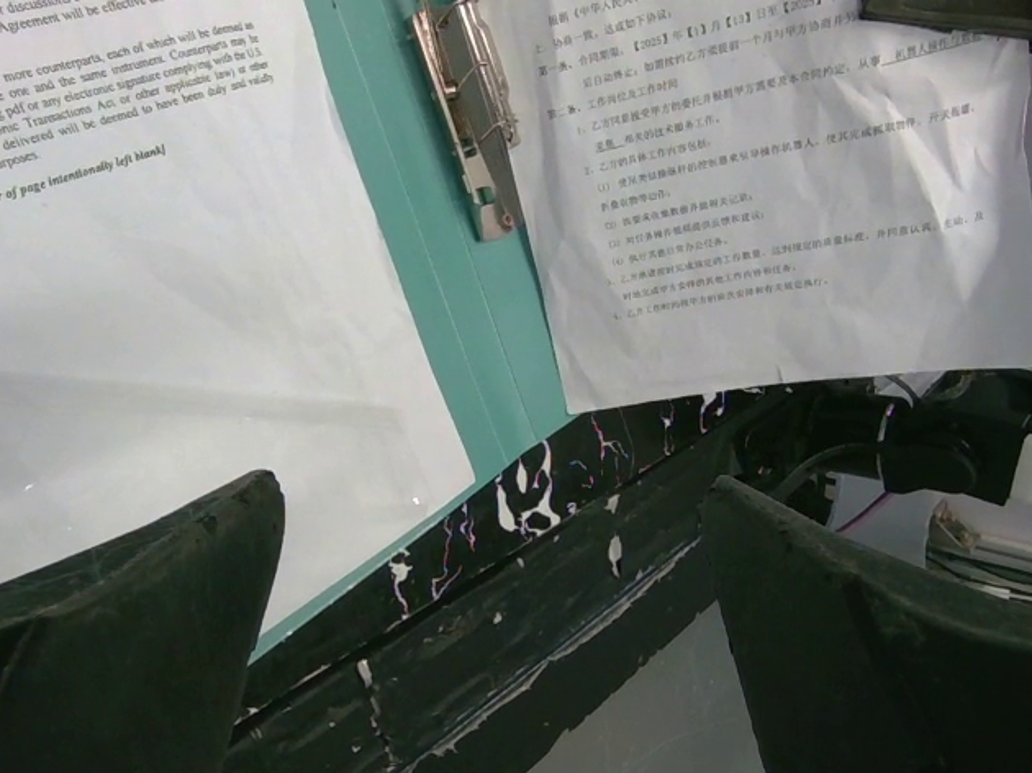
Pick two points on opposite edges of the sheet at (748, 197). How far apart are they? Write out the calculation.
Physical size ~ 20.9 cm
Endpoints: (523, 205), (1027, 188)
Size in the image = sqrt((1027 - 523)**2 + (205 - 188)**2) = 504 px
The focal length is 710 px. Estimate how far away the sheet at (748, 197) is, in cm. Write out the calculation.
Distance = focal length * physical size / size in the image = 710 * 20.9 / 504 = 29.4 cm
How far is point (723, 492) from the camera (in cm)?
13.7
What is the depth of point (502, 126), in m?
0.310
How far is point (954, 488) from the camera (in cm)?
43.7
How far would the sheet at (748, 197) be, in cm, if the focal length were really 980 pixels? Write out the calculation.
Distance = focal length * physical size / size in the image = 980 * 20.9 / 504 = 40.6 cm
